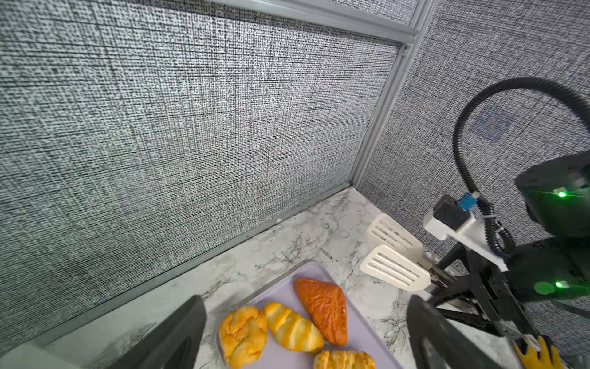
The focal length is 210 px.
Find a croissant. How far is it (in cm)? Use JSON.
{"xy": [296, 332], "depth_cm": 7.0}
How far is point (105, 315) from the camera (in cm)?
37.3
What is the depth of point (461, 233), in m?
0.25
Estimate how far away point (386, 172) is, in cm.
74.8
